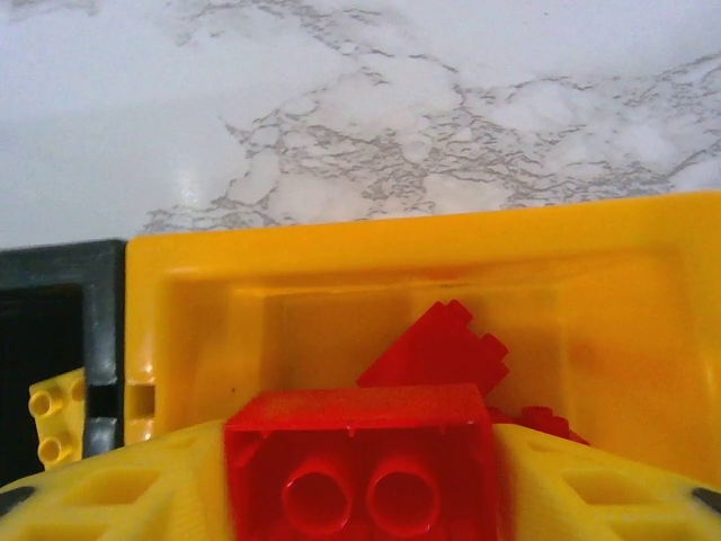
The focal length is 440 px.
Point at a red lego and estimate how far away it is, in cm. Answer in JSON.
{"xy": [361, 462], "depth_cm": 8.0}
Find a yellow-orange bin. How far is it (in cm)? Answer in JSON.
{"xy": [393, 242], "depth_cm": 8.8}
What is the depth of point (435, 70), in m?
0.171
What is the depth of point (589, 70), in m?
0.162
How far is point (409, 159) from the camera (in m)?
0.169
